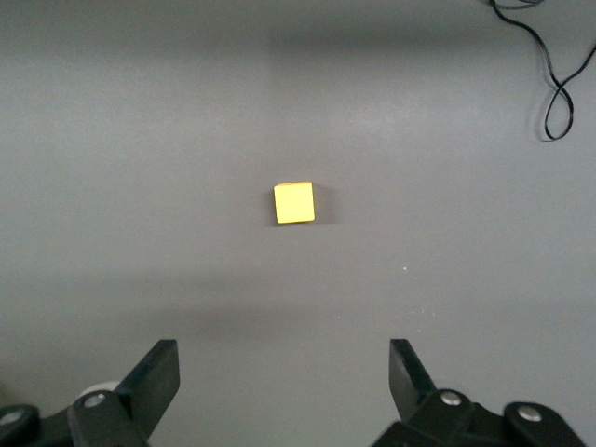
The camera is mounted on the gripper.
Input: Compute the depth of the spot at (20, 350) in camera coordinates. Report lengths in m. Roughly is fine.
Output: Relative to the camera, the spot at (20, 350) sits at a depth of 0.58 m.
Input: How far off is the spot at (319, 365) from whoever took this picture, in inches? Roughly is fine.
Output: The spot at (319, 365) lies at roughly 22 in from the camera.
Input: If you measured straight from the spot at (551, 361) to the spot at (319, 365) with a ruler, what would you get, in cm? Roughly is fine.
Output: The estimated distance from the spot at (319, 365) to the spot at (551, 361) is 37 cm.
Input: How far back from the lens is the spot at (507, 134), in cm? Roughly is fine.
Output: Along the camera's viewing axis, the spot at (507, 134) is 51 cm out.
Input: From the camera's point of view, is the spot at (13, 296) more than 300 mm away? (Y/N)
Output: Y.
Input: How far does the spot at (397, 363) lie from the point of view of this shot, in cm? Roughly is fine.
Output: Seen from the camera, the spot at (397, 363) lies at a depth of 14 cm.
